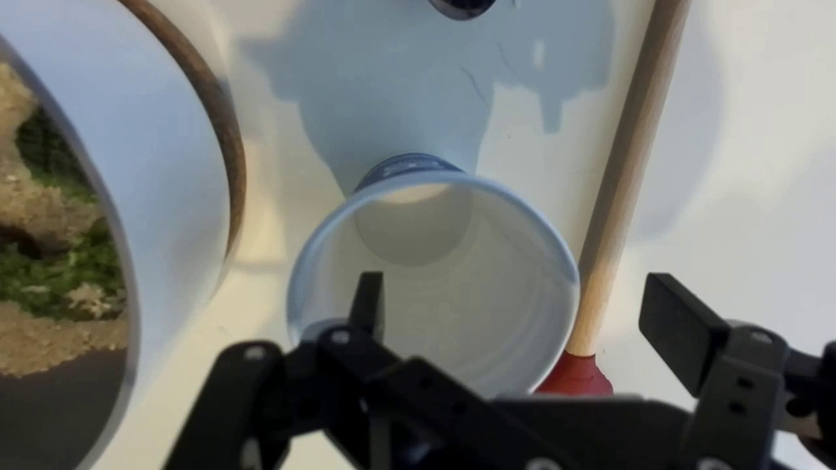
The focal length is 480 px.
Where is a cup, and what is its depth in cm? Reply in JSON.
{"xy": [431, 226], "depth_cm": 25.5}
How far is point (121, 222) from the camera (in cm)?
12.0
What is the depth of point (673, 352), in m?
0.14
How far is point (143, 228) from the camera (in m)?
0.13
